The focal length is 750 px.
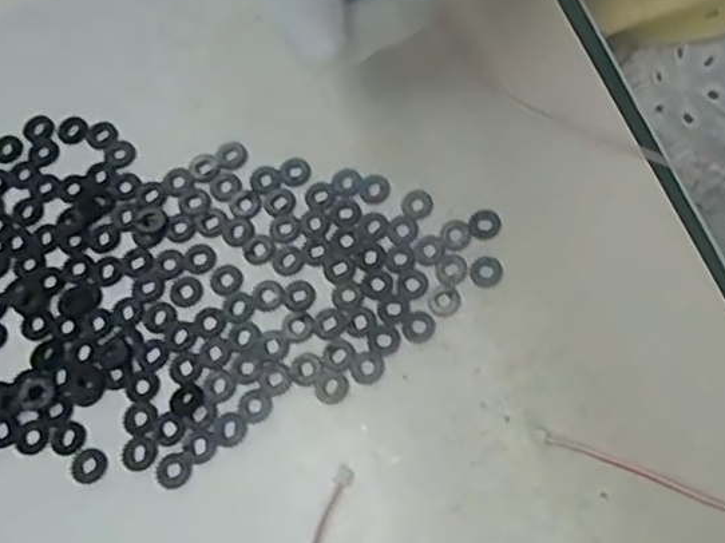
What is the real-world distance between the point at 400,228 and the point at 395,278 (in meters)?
0.02

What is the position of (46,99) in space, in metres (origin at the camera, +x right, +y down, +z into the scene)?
(-0.112, -0.062, 0.297)

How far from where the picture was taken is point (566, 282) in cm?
23.8

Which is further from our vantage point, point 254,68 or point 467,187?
point 254,68

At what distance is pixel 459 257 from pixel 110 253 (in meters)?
0.12

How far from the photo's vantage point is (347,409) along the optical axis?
242mm

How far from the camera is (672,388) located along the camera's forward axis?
221 millimetres

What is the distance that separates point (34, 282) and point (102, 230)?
27mm

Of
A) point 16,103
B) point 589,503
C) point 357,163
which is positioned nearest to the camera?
point 589,503

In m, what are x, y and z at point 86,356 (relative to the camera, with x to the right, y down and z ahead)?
(-0.087, 0.028, 0.263)

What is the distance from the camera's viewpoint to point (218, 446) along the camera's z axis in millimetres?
245

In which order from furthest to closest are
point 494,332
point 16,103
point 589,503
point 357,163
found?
point 16,103
point 357,163
point 494,332
point 589,503

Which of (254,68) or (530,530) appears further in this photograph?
(254,68)

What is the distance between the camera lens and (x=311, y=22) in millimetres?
232

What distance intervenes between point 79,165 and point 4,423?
0.09m

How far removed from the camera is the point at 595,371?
0.23 meters

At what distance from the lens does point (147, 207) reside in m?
0.28

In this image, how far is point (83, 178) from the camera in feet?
0.93

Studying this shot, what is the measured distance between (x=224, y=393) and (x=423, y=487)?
0.231 feet

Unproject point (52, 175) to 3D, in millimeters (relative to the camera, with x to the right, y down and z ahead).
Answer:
(-106, -34, 288)

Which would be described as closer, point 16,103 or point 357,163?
point 357,163

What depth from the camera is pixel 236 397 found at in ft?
0.82

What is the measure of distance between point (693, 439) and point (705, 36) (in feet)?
0.46
